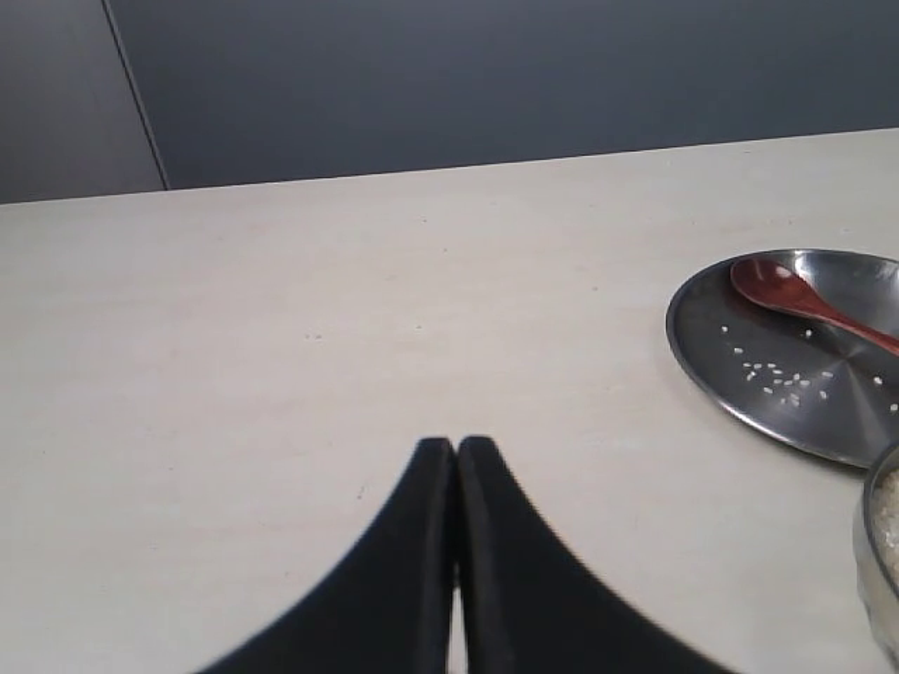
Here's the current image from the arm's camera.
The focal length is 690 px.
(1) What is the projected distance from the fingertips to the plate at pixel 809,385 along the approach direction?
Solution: ~0.255 m
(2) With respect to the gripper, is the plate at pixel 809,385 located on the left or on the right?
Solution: Right
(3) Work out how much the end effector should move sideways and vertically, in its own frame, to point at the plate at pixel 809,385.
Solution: Right: 0.204 m; down: 0.110 m
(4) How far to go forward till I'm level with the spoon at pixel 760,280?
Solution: ~0.346 m
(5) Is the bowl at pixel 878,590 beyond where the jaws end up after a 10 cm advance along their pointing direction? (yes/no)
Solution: No
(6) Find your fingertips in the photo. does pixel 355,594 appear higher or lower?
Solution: Lower
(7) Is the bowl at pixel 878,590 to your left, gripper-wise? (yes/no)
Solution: No
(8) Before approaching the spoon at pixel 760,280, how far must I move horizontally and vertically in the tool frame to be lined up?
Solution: Right: 0.210 m; down: 0.077 m
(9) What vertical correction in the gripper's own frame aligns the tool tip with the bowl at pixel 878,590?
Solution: Down: 0.100 m
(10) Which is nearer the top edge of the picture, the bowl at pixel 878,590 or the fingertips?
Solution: The fingertips
